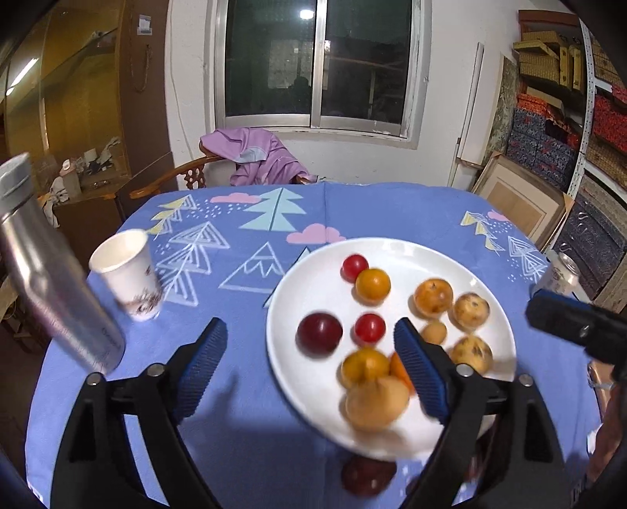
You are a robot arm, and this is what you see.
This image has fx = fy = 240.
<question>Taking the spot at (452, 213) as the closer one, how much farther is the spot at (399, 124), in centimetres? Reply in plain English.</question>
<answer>The depth offset of the spot at (399, 124) relative to the spot at (452, 213) is 76.3 cm.</answer>
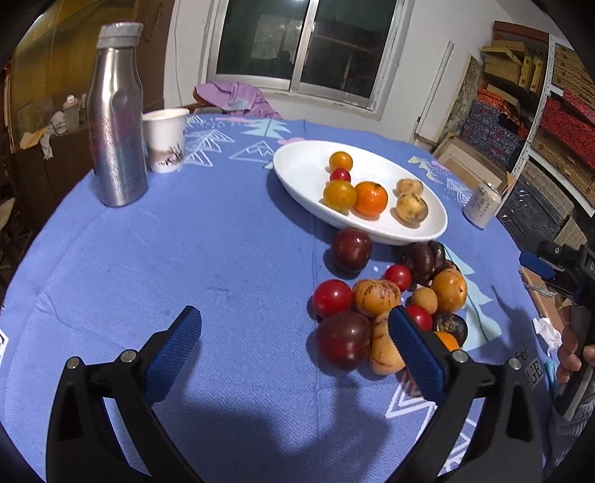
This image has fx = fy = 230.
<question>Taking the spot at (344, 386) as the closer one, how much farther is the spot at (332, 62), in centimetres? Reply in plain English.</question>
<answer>The depth offset of the spot at (332, 62) relative to the spot at (344, 386) is 96.7 cm.</answer>
